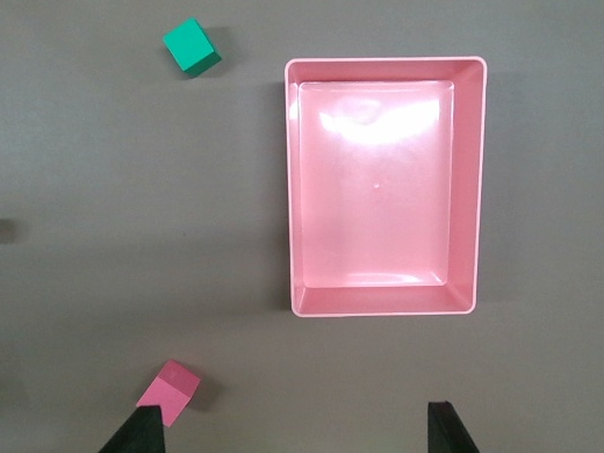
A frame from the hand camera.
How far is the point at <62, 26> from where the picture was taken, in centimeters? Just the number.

63.9

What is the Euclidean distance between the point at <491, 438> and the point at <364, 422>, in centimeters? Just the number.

21.4

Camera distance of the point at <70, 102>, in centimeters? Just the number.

65.5

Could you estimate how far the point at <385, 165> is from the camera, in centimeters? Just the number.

64.6

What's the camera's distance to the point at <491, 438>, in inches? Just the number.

27.8

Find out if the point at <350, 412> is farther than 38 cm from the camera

Yep.

